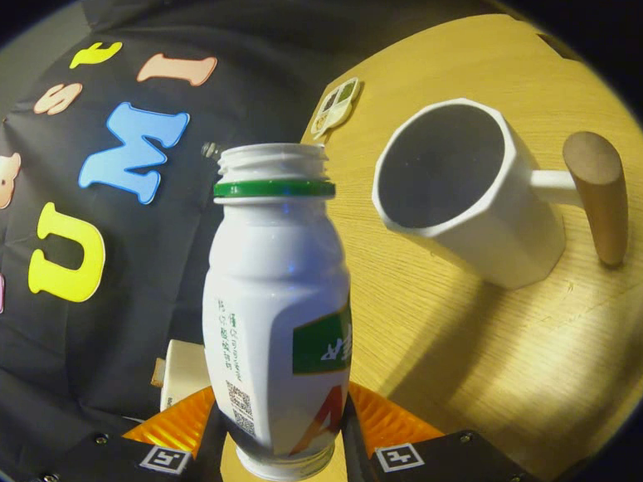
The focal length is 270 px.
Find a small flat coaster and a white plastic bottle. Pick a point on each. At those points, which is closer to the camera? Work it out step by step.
Small flat coaster: at (336, 106), depth ≈ 50.7 cm
White plastic bottle: at (277, 317), depth ≈ 7.4 cm
Depths: 7.4 < 50.7
Answer: white plastic bottle
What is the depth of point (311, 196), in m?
0.076
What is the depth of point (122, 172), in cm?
66.0
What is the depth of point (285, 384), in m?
0.081
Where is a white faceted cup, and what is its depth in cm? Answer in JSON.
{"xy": [462, 196], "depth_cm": 14.7}
